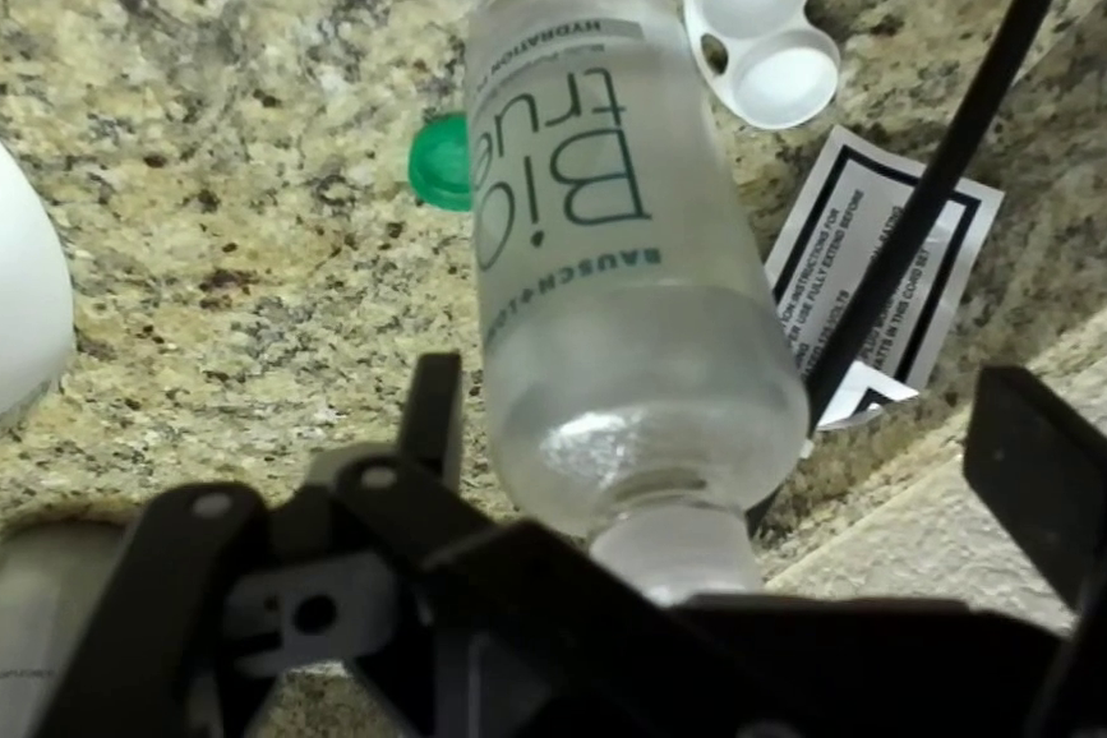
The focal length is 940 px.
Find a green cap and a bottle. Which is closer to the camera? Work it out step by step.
Green cap: at (439, 161), depth ≈ 28.2 cm
Bottle: at (644, 391), depth ≈ 15.6 cm
Comparison: 15.6 < 28.2
Closer: bottle
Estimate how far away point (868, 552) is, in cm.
31.8
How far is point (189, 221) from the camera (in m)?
0.30
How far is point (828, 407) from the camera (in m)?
0.24
